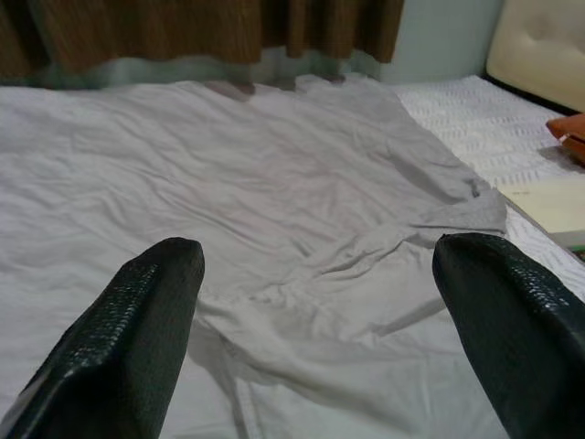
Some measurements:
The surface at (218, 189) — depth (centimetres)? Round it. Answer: 65 centimetres
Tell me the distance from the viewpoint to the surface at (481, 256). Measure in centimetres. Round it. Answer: 8 centimetres
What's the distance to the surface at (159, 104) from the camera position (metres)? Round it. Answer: 0.90 metres
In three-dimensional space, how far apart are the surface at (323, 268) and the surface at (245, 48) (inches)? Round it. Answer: 26 inches
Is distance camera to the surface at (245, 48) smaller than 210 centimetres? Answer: Yes
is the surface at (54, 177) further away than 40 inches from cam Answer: No
